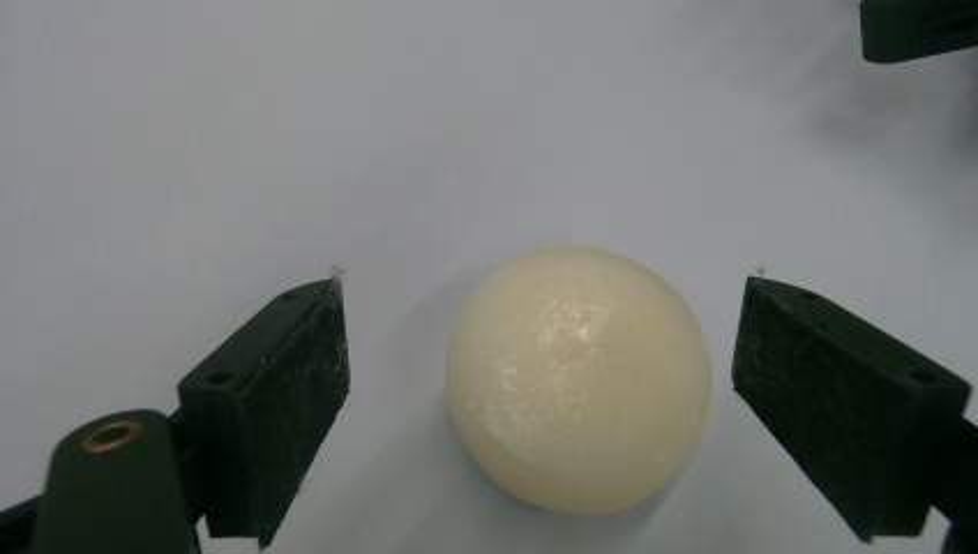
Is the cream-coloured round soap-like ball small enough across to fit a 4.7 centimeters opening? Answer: nope
